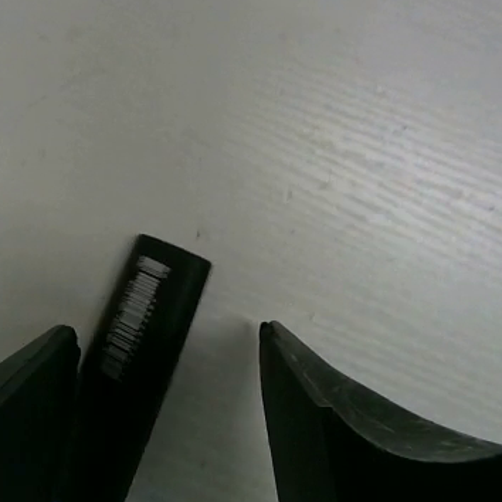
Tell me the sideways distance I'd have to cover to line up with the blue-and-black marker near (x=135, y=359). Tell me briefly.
About 0.3 in to the left, I think.
